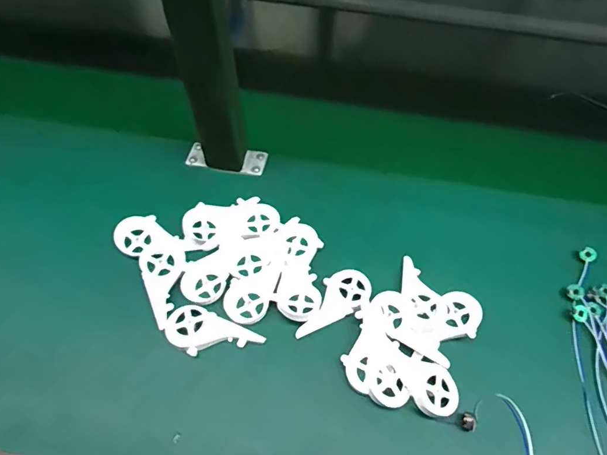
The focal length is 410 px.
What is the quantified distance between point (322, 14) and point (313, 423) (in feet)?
4.195

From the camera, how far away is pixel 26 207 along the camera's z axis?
957 millimetres

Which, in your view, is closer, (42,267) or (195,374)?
(195,374)

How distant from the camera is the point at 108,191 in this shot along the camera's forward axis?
40.97 inches

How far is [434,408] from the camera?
350 mm

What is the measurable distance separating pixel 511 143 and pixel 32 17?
5.017 feet

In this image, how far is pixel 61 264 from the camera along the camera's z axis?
1.029 metres

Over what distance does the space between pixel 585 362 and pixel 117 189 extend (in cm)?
101.3

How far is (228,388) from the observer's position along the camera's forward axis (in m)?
0.385

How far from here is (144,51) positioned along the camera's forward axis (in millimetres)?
1603

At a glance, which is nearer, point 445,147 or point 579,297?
point 579,297

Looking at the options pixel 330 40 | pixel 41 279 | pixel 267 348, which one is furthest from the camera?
pixel 330 40

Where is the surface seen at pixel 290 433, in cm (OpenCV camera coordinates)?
(-1.2, 19.0, 36.6)

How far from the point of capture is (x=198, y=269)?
0.444 meters

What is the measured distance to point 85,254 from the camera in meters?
1.055

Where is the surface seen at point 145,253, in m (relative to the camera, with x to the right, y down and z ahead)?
(-0.169, 0.029, 0.445)

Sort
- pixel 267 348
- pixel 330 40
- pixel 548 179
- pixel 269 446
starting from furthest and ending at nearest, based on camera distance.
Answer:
pixel 330 40, pixel 548 179, pixel 267 348, pixel 269 446

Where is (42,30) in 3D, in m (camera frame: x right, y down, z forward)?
(-0.867, -0.654, 1.440)

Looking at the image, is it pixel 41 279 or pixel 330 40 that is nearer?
pixel 41 279

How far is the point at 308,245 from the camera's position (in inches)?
18.36

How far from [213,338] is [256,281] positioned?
0.074 meters

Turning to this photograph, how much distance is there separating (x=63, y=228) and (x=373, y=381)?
917 mm

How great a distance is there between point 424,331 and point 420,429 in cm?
9.1
